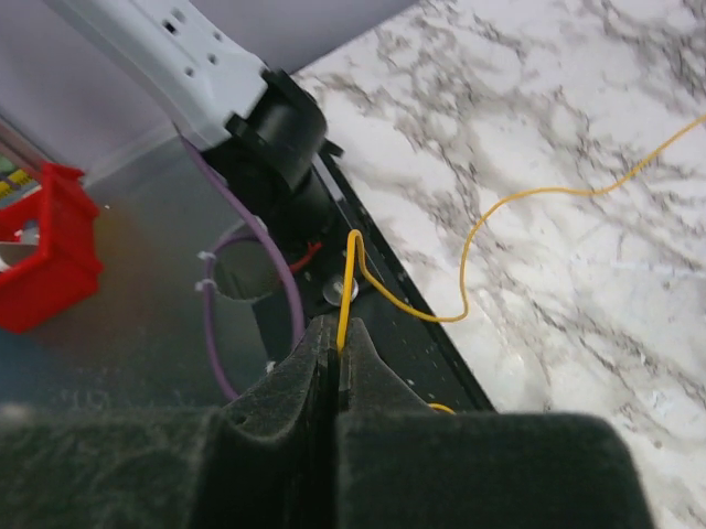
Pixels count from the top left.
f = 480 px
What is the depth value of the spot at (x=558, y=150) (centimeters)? about 41.5 cm
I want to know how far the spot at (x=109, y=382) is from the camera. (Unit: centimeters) about 43.6 cm
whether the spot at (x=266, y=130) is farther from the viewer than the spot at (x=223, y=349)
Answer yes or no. no
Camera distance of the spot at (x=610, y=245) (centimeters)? about 35.5 cm
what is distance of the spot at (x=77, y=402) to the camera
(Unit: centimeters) about 43.5 cm
